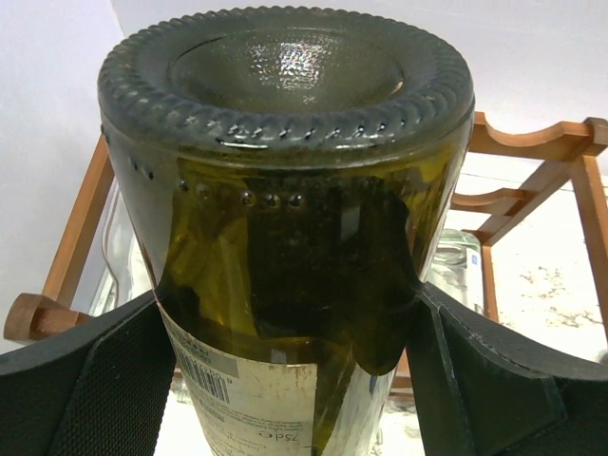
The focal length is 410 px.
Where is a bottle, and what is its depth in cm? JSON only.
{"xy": [280, 138], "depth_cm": 6.0}
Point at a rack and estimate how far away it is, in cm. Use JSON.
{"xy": [568, 144], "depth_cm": 36.4}
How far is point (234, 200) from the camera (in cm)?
6.3
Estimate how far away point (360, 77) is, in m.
0.088
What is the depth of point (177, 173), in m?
0.062
